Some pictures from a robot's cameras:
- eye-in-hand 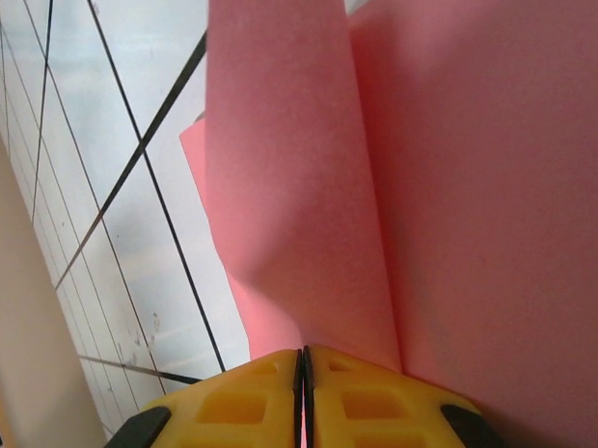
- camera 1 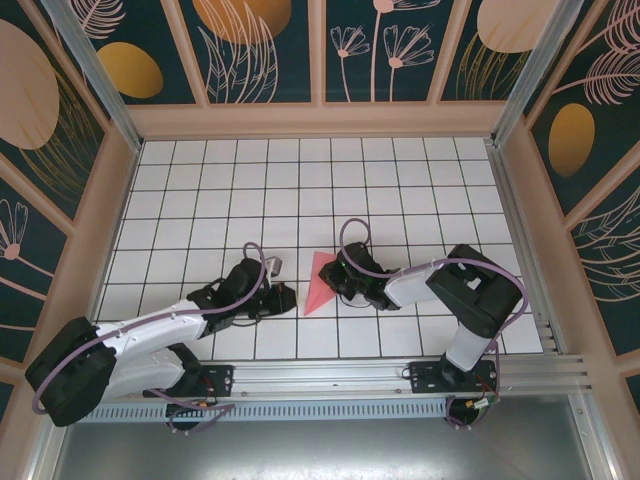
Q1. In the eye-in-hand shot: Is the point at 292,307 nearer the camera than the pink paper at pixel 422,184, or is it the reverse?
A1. pink paper at pixel 422,184

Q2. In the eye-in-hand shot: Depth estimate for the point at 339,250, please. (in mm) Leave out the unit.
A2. 75

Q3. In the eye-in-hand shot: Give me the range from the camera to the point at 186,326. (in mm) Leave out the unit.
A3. 163

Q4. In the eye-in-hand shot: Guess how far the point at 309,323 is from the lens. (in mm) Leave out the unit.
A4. 88

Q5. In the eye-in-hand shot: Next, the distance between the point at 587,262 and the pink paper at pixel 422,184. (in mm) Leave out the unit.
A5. 24

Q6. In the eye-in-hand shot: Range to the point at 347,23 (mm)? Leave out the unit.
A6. 64

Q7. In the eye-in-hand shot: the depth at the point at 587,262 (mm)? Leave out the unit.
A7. 47

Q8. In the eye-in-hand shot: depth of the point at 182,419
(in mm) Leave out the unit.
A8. 60

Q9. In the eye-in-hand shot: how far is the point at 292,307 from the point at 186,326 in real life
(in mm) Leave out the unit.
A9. 90

